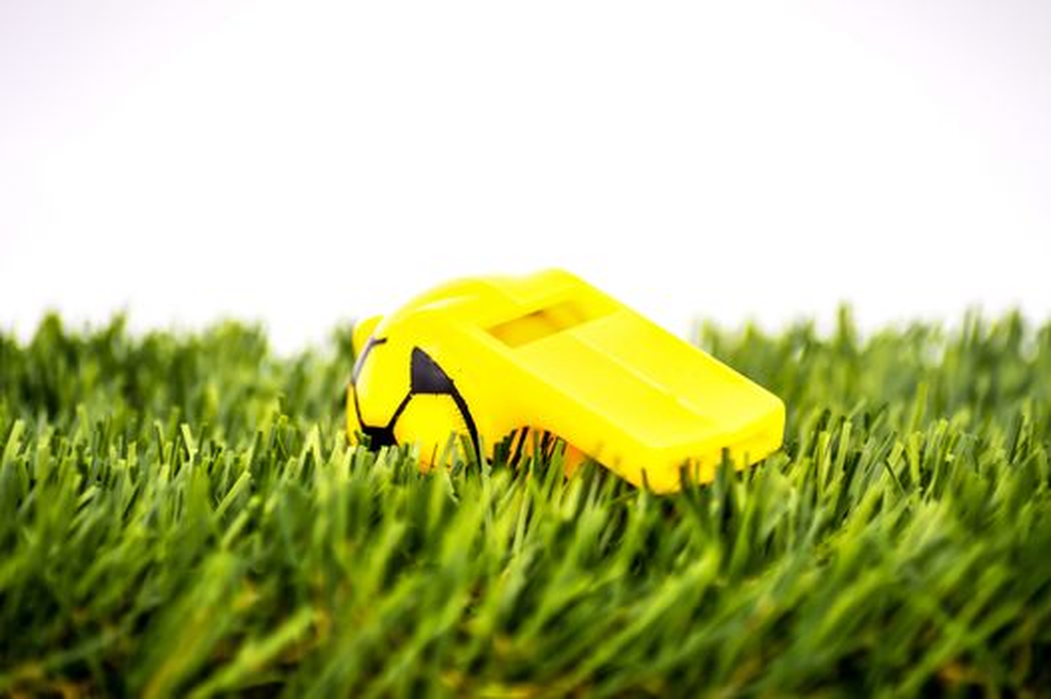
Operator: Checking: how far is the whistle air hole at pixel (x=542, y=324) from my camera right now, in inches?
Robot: 8.0
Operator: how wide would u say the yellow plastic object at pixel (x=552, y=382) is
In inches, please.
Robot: 0.7
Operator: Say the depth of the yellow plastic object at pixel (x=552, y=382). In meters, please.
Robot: 0.186
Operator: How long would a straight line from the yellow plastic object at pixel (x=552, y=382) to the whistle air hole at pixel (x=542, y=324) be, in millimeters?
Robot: 19
